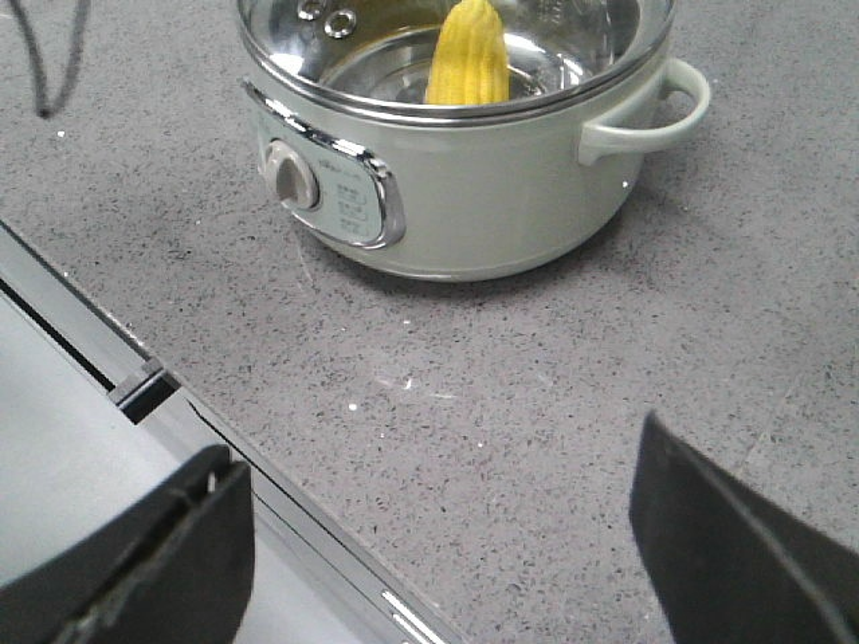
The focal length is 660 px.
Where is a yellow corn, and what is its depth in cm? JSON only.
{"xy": [469, 55], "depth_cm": 39.7}
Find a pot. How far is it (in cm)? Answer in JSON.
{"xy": [510, 176], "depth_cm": 32.2}
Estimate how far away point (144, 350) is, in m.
0.400
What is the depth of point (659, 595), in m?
0.106
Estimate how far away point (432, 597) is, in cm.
30.8
